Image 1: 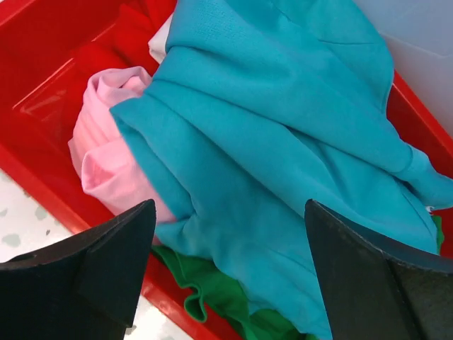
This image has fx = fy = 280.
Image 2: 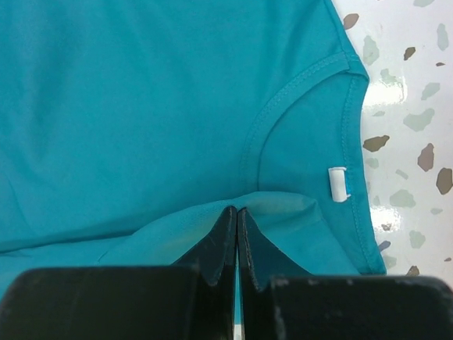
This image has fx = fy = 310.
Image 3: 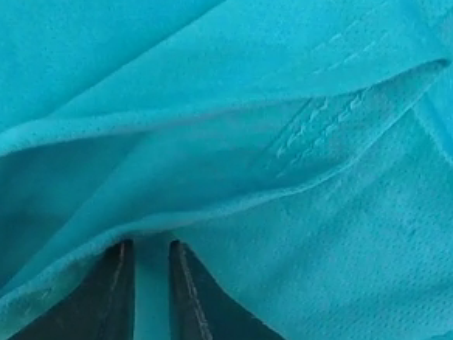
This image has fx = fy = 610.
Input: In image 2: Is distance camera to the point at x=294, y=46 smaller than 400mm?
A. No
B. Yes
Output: B
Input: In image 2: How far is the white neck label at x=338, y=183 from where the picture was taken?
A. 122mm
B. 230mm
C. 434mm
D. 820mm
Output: B
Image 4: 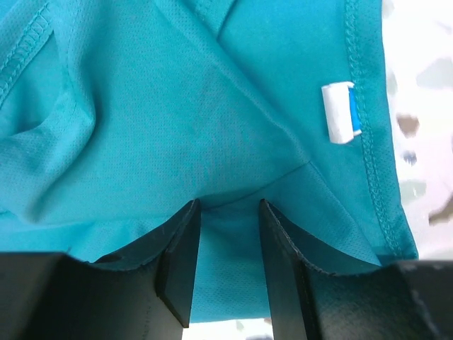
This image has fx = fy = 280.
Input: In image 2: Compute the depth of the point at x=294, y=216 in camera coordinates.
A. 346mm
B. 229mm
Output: B
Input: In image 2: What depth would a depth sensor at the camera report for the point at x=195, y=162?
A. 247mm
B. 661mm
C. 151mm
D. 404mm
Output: A
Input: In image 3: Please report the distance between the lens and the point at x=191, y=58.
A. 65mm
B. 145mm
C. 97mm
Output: B
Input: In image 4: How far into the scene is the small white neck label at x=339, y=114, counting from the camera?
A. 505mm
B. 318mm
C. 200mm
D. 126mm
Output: D
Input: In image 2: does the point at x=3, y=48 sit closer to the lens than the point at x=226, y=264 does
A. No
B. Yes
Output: A
